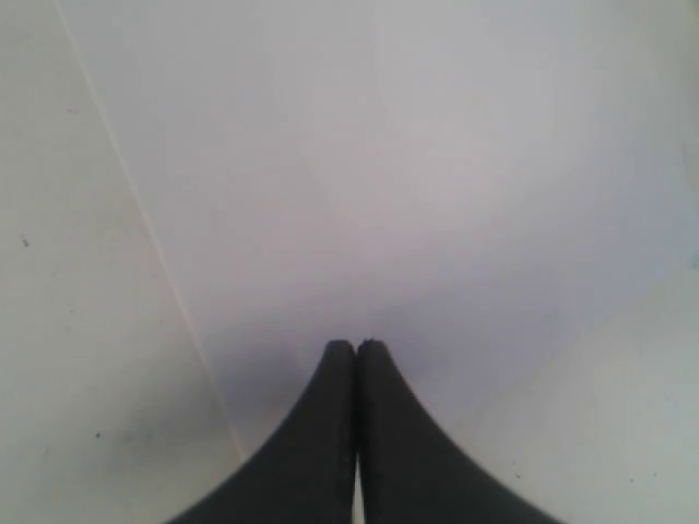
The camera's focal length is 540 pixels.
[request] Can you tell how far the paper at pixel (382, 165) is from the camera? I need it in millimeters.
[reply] 142 mm
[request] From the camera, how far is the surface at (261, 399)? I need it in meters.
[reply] 0.12 m
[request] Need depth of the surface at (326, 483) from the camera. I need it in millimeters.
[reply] 67 mm
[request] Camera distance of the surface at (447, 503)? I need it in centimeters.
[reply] 6 cm
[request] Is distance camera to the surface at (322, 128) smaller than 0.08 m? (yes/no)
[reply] no
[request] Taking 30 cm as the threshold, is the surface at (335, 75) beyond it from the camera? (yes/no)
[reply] no
